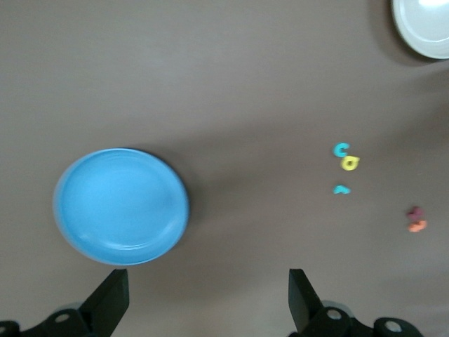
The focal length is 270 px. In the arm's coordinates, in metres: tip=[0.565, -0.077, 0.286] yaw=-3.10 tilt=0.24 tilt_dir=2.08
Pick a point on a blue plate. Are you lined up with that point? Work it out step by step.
Blue plate: at (121, 200)
Spot straight below the gripper: (199, 156)
Error right in the image ~ -0.131 m
Error up in the image ~ -0.065 m
Image right, in the arm's axes = (cos(yaw), sin(yaw)) = (cos(-3.10), sin(-3.10)) = (-0.999, -0.042)
Image up, in the arm's axes = (-sin(yaw), cos(yaw)) = (0.042, -0.999)
Move = error right * image right + error up * image up = -0.131 * (-0.999, -0.042) + (-0.065) * (0.042, -0.999) = (0.128, 0.070) m
Target = tip + move = (0.565, -0.077) + (0.128, 0.070) = (0.693, -0.007) m
Distance to move = sqrt(0.128**2 + 0.070**2) = 0.146 m
Lined up (within 0.02 m)? 0.146 >= 0.02, so no
